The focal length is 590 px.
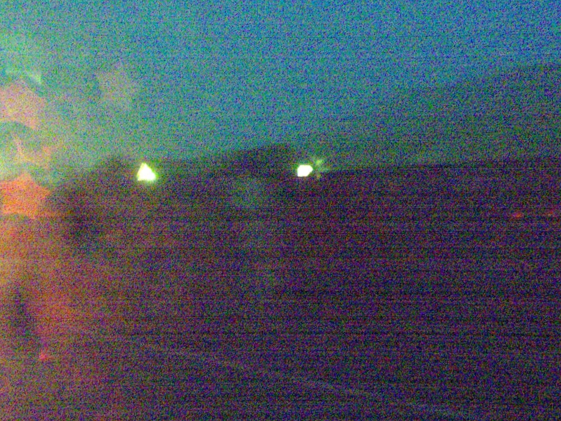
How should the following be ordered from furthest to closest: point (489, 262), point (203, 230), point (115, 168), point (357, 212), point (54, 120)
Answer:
point (115, 168) > point (203, 230) > point (357, 212) > point (489, 262) > point (54, 120)

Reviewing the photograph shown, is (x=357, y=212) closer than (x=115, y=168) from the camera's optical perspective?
Yes

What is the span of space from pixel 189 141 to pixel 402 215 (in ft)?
14.3

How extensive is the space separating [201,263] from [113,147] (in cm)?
382

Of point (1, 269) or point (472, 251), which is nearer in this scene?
point (472, 251)

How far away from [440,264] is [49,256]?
1009 cm

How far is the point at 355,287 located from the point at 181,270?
4.61m

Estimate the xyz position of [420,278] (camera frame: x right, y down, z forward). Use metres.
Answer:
(1.72, 0.82, 7.20)

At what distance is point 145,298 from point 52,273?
2012 mm

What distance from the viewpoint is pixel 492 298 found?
5.72 meters

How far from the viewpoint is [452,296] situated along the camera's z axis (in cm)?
641

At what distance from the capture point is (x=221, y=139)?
953 centimetres

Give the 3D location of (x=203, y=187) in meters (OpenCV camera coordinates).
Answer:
(-1.30, -0.38, 9.96)

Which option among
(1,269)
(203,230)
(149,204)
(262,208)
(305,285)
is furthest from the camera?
(1,269)

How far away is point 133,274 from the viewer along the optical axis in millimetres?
9395

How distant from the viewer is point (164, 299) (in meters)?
10.4

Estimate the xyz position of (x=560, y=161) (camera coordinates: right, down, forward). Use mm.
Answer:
(2937, -506, 6106)

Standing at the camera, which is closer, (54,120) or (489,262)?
(54,120)

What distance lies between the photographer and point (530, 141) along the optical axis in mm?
6307

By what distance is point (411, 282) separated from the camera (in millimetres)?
7324

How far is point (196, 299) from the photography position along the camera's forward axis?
10120mm

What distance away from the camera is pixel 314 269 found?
8372mm

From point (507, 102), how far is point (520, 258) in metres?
1.68
